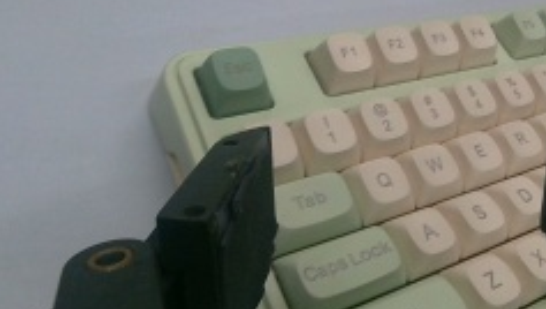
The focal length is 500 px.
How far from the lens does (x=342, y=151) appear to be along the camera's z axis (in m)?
0.142

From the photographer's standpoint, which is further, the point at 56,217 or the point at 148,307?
the point at 56,217

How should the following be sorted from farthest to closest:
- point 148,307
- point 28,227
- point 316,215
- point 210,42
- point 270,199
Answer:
point 210,42 → point 28,227 → point 316,215 → point 270,199 → point 148,307

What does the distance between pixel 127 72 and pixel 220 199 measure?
0.135m

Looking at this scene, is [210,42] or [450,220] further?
[210,42]

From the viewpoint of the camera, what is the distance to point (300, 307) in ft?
0.392

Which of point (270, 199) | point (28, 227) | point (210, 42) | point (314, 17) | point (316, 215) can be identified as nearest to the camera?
point (270, 199)

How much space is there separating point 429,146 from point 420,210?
0.077 feet

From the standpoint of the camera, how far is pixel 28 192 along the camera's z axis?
16.2 centimetres

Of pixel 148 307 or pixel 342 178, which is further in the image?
pixel 342 178

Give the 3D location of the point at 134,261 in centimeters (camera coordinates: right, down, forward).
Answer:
(-1.9, 1.5, 7.3)

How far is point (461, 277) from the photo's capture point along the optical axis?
0.126m

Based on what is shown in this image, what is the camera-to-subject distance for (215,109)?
15.1 centimetres

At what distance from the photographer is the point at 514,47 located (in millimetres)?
187

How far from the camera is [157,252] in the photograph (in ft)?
0.246

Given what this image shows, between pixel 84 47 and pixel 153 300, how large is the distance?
0.522ft

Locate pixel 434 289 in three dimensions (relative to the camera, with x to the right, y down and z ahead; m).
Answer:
(0.041, 0.035, 0.123)

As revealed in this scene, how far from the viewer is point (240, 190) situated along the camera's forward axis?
0.266 feet

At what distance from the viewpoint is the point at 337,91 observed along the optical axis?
0.162m

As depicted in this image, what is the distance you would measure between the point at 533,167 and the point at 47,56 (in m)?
0.177

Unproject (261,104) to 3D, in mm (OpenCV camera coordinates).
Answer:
(-3, -15, 154)

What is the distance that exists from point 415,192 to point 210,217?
3.44 inches
